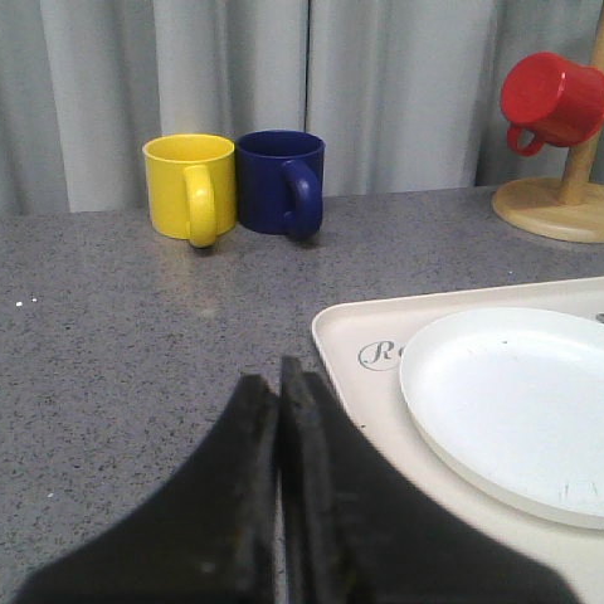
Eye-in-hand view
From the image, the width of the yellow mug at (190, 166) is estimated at 0.084 m.
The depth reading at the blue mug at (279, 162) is 0.571 m.
